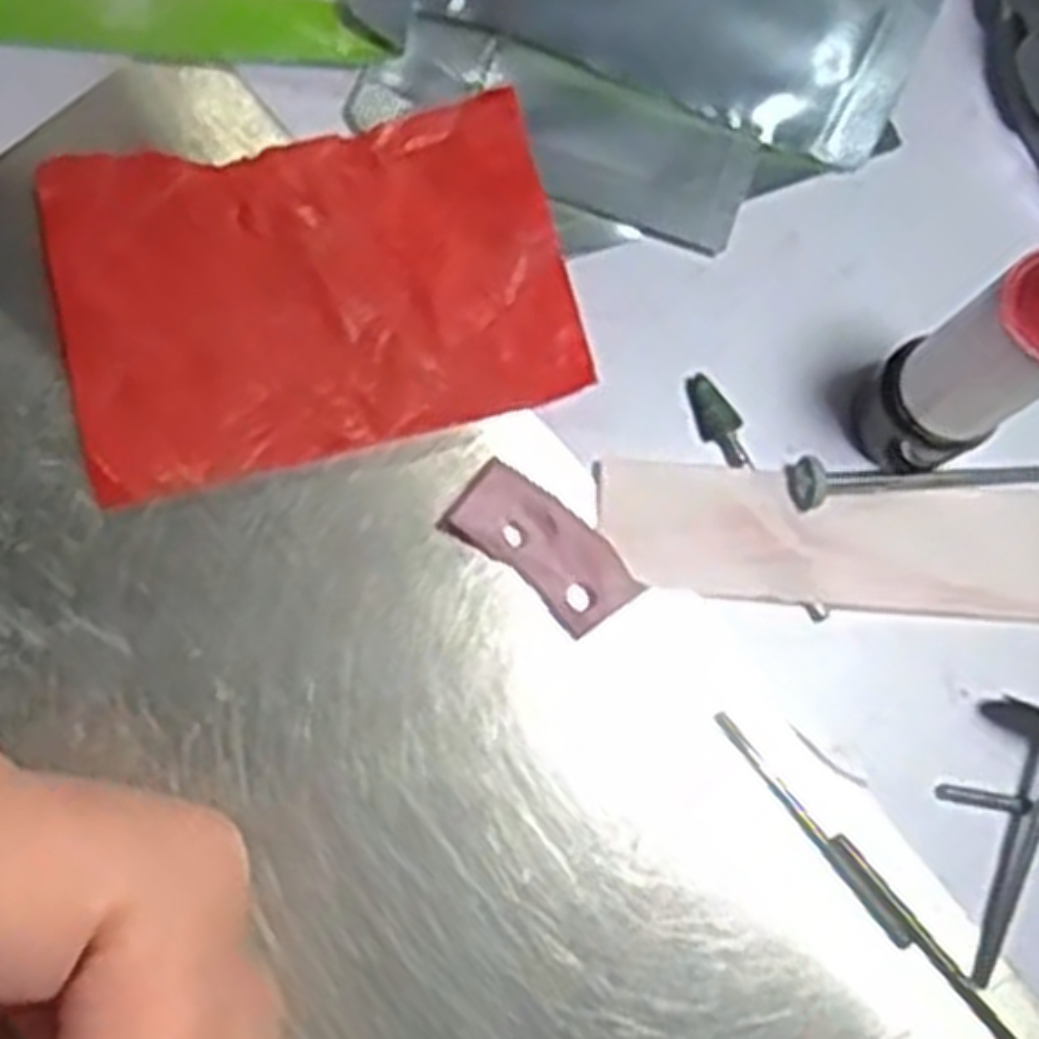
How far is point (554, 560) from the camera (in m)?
0.227
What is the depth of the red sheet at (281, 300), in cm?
23.6
